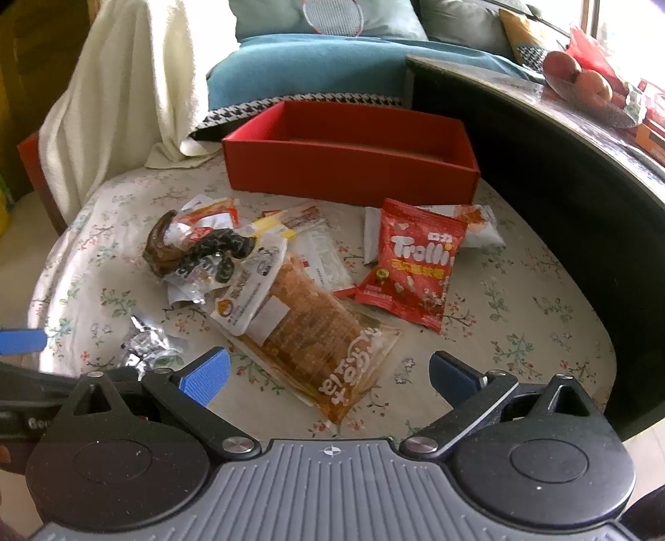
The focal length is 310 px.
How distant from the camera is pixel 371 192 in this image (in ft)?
1.002

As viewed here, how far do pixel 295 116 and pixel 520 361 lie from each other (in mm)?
433

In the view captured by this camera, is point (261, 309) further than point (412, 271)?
No

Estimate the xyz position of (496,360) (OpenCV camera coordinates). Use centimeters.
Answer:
(12.9, 6.1, 21.4)

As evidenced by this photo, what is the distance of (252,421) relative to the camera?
18.5 centimetres

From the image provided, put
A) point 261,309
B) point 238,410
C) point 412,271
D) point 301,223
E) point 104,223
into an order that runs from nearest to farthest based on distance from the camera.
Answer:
point 238,410
point 261,309
point 412,271
point 301,223
point 104,223

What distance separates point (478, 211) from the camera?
268 millimetres

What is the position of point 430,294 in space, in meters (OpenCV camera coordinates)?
(0.078, 0.009, 0.234)

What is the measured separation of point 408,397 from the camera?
0.198 meters

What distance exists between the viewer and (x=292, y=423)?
0.186 meters

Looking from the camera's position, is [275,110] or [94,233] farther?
[275,110]

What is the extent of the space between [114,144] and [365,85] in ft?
1.393

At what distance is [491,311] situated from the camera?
241mm

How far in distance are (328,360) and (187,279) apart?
0.391 feet

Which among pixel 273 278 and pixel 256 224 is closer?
pixel 273 278

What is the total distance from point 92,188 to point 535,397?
0.590 metres

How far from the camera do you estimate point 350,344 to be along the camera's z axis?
0.651 ft

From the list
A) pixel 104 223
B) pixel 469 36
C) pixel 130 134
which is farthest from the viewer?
pixel 469 36

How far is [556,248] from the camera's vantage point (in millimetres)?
280

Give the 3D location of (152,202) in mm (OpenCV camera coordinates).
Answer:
(-225, -102, 337)

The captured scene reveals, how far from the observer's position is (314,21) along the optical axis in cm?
68.5

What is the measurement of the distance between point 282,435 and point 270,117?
39.2 cm

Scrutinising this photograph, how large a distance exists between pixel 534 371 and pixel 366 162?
240 mm
